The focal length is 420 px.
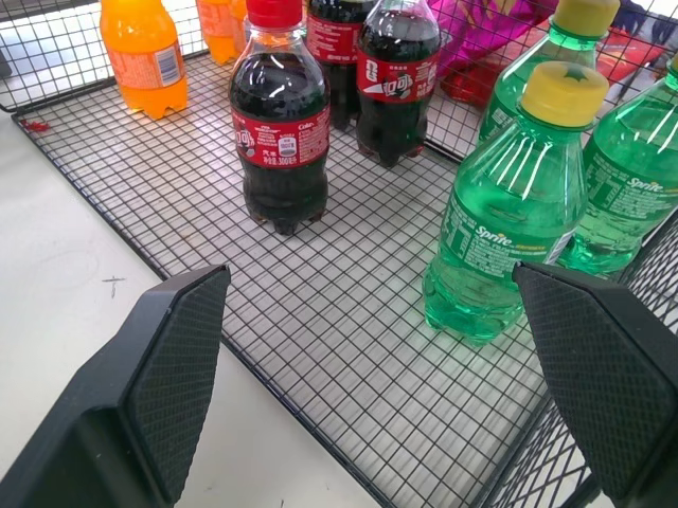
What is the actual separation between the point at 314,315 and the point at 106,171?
8.86 inches

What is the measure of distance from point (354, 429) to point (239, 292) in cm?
11.4

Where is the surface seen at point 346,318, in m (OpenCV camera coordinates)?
(0.007, 0.042, 0.272)

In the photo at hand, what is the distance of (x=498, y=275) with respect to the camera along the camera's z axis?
0.700ft

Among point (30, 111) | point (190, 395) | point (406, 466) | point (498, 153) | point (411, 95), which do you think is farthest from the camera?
point (30, 111)

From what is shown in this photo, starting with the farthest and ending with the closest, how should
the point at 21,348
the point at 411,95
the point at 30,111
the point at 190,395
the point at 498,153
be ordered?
the point at 30,111 > the point at 411,95 > the point at 21,348 > the point at 498,153 > the point at 190,395

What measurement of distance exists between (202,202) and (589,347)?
30.6 cm

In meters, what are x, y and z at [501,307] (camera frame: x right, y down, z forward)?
(0.095, 0.031, 0.239)

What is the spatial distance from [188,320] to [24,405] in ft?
0.70

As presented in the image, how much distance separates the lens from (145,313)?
0.235 ft

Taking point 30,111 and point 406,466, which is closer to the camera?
point 406,466

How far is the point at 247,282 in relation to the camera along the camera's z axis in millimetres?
286

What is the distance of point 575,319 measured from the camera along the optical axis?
0.08 meters

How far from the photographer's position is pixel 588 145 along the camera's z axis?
252 mm

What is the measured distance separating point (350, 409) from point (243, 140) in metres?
0.17

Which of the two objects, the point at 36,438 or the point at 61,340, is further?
the point at 61,340

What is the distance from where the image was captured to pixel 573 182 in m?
0.18

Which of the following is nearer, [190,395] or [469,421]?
[190,395]

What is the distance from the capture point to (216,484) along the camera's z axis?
20.4 cm

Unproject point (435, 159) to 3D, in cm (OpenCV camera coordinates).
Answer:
(9.2, -8.6, 38.6)

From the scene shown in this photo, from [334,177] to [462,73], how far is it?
0.20 meters

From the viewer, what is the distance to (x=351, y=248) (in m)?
0.31

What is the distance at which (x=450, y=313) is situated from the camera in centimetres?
24.6
